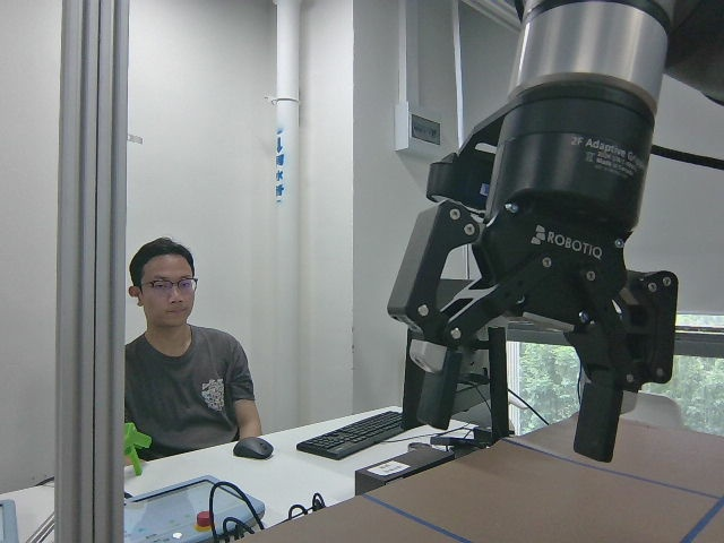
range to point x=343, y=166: 262 centimeters.
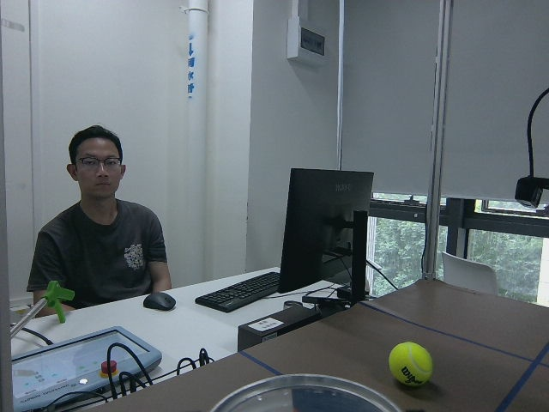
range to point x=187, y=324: 111 centimeters.
